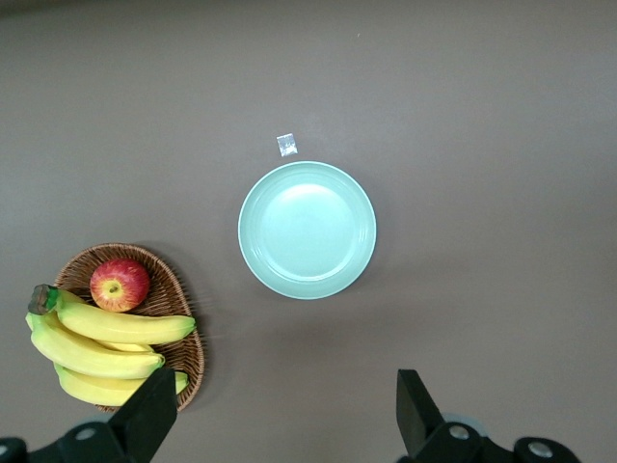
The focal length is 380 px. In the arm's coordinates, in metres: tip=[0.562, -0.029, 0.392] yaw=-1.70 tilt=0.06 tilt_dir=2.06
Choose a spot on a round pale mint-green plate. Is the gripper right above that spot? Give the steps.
Round pale mint-green plate: pixel (307, 230)
Going straight down, the gripper lands at: (317, 245)
Error right in the picture ~ -0.014 m
Error up in the picture ~ 0.023 m
Picture right, in the arm's axes = (cos(yaw), sin(yaw)) = (cos(-1.70), sin(-1.70)) = (-0.129, -0.992)
Picture up, in the arm's axes = (-sin(yaw), cos(yaw)) = (0.992, -0.129)
Move = error right * picture right + error up * picture up = -0.014 * (-0.129, -0.992) + 0.023 * (0.992, -0.129) = (0.025, 0.011) m
Target = tip + move = (0.562, -0.029) + (0.025, 0.011) = (0.587, -0.018) m
Distance to move = sqrt(0.025**2 + 0.011**2) = 0.027 m
Lined up (within 0.02 m)? 0.027 >= 0.02, so no
